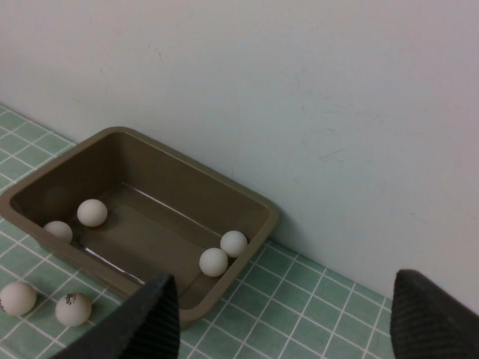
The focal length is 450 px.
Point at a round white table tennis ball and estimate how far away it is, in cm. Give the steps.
Position in the image: (74, 304)
Endpoints: (73, 293), (73, 326)
Size in the image = 326 - 293 = 33 px
Physical size ≈ 3.8 cm
Depth = focal length · physical size / size in the image = 450 · 3.8 / 33 = 51.8 cm
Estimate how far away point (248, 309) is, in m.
0.611
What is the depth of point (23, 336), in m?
0.527
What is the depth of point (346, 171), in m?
0.574
